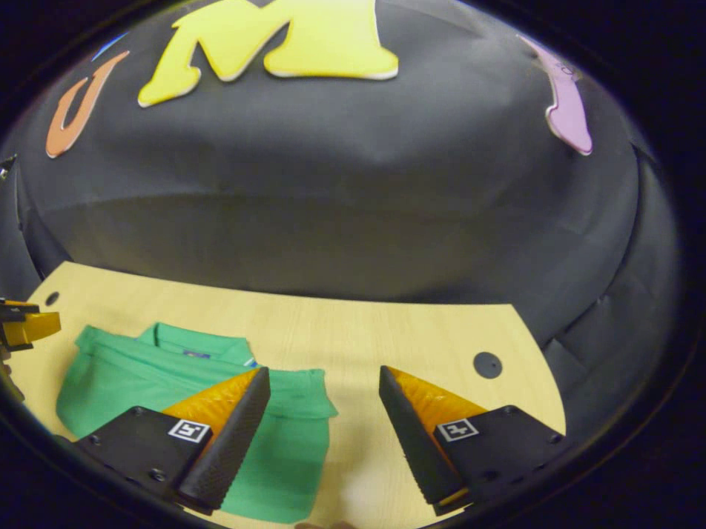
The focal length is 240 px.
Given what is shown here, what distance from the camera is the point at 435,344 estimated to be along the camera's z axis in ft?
1.018

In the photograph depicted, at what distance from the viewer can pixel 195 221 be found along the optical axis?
0.892 feet

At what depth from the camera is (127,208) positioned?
0.236m

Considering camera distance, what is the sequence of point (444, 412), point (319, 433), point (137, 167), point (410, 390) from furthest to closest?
point (137, 167), point (319, 433), point (410, 390), point (444, 412)

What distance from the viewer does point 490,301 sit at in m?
0.409

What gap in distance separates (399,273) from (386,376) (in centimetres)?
23.5

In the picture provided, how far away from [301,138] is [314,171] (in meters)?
0.046

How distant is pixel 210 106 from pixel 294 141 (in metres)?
0.126

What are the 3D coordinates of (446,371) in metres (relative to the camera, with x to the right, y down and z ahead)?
(0.129, 0.157, 0.269)

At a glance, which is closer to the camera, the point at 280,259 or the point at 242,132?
the point at 242,132

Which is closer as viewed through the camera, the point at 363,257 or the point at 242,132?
the point at 242,132

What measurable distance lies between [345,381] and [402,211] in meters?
0.238

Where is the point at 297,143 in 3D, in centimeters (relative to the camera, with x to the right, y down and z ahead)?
(-5.6, -15.0, 22.2)

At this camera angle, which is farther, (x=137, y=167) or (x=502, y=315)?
(x=502, y=315)

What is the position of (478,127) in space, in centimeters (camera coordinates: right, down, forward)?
(15.6, -18.2, 20.6)

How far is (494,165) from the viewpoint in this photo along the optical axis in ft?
0.775

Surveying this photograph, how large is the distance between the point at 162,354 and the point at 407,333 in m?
0.341

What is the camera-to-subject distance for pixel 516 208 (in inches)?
10.78

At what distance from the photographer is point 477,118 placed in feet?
0.651

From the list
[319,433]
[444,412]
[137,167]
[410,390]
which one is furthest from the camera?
[137,167]

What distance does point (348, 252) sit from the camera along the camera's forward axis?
0.321 m

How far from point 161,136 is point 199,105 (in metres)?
0.073

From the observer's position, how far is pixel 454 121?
0.205 meters
